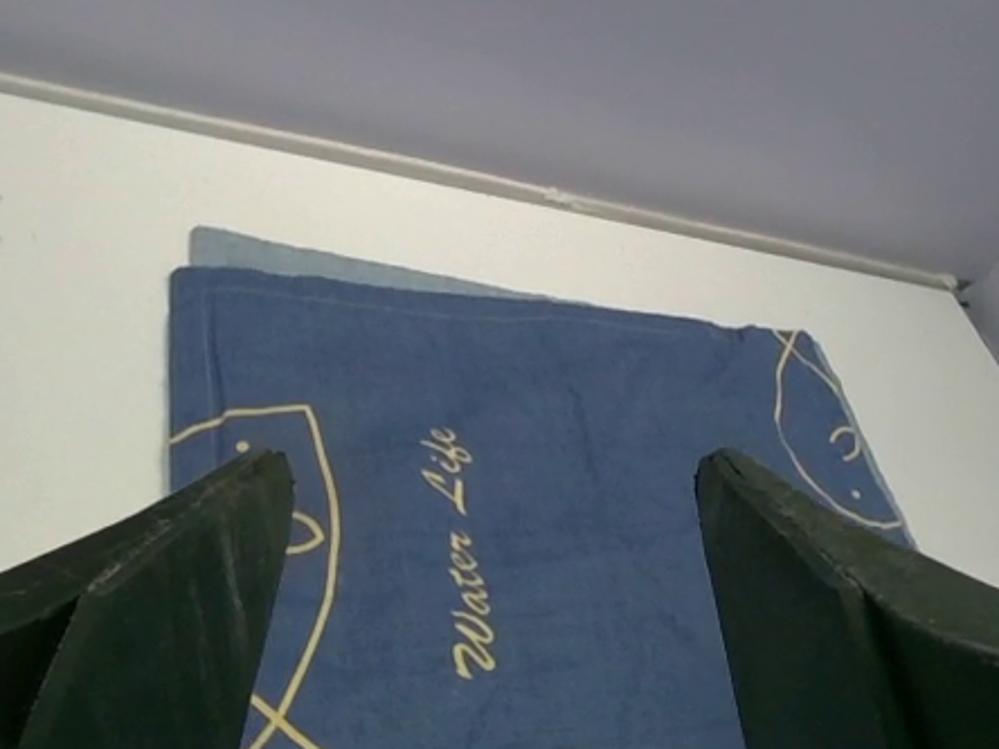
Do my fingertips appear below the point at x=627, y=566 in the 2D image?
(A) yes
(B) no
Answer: (B)
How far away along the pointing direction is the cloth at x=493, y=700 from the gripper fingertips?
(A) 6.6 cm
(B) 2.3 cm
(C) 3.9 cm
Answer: (A)
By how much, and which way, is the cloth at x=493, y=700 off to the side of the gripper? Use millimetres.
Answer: left 12 mm
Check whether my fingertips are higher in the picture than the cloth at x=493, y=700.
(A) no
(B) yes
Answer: (B)
